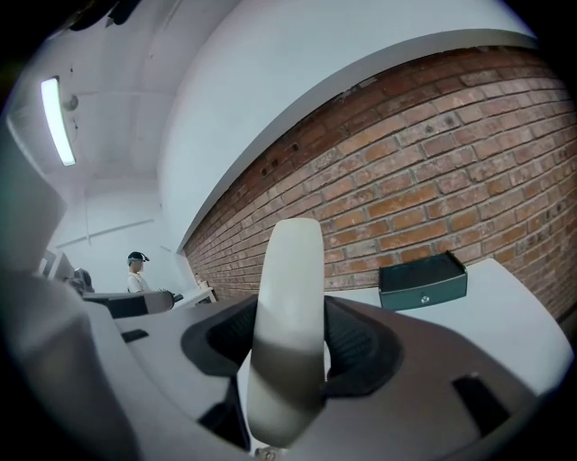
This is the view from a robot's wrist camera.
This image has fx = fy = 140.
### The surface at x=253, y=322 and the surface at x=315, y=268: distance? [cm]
about 4.8 cm

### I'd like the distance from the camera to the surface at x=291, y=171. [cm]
about 55.1 cm

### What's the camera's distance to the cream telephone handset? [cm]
about 6.5 cm

